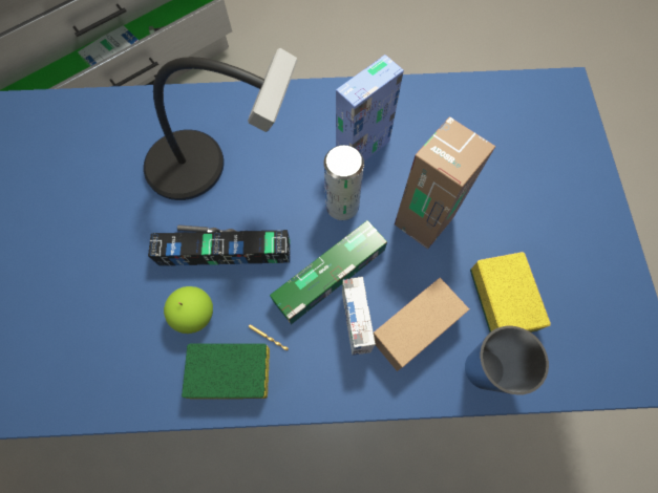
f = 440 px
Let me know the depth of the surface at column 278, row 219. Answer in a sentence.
The surface at column 278, row 219 appears at a camera distance of 0.696 meters.
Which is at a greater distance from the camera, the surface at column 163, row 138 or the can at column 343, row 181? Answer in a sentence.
Seen from the camera, of the surface at column 163, row 138 and the can at column 343, row 181 the further one is the surface at column 163, row 138.
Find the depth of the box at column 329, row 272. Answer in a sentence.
The box at column 329, row 272 is at a depth of 0.625 meters.
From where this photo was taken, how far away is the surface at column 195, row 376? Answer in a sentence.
The distance from the camera to the surface at column 195, row 376 is 0.577 meters.
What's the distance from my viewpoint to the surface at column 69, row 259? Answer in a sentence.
The surface at column 69, row 259 is at a depth of 0.677 meters.
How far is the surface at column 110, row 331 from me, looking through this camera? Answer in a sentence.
As far as I can tell, the surface at column 110, row 331 is 0.636 meters from the camera.
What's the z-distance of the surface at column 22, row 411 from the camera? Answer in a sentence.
The camera is separated from the surface at column 22, row 411 by 0.599 meters.
